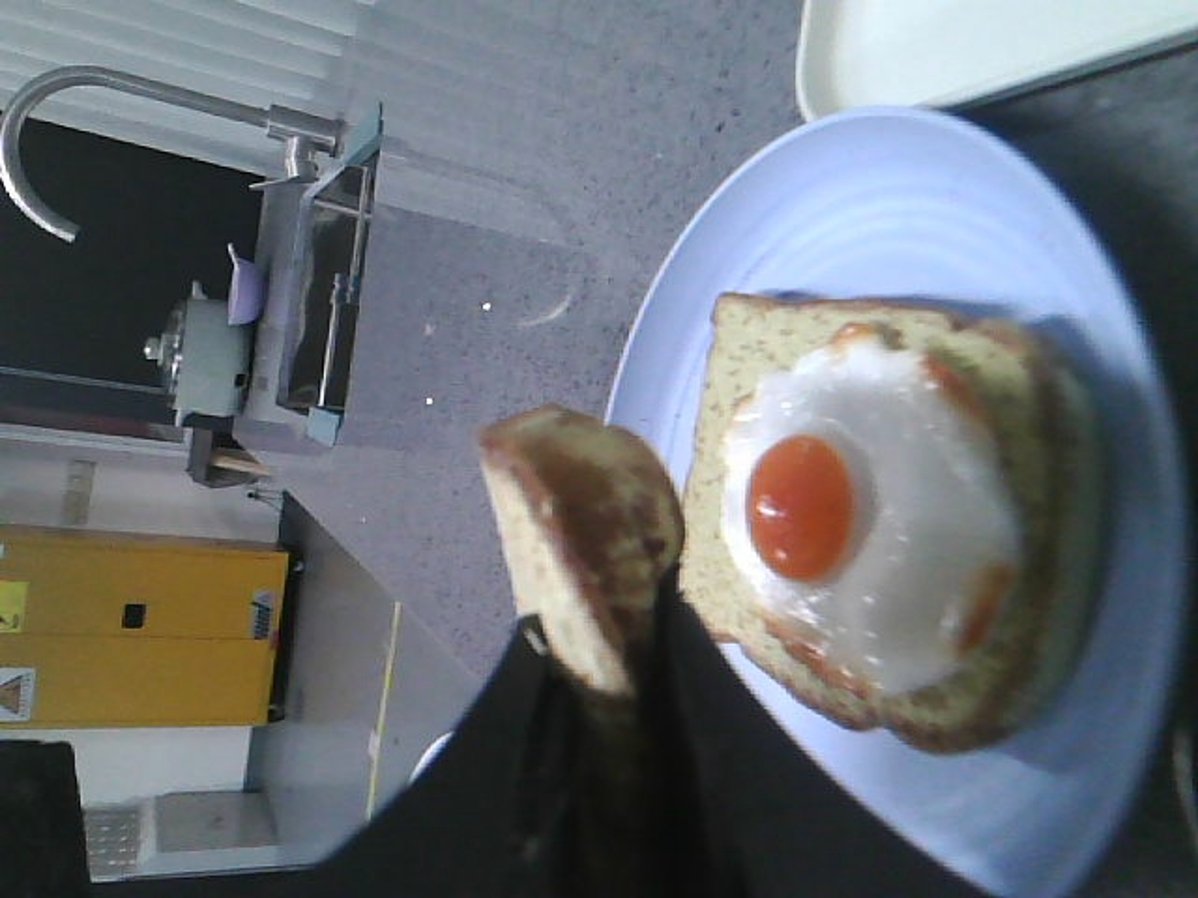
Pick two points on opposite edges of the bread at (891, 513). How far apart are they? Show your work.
Actual size ≈ 10.3 cm
Endpoints: (859, 729), (922, 305)
Size in pixels = √((922 - 859)² + (729 - 305)²) = 429 px
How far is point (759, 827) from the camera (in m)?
0.069
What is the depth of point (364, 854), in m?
0.067
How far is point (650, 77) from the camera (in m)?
0.418
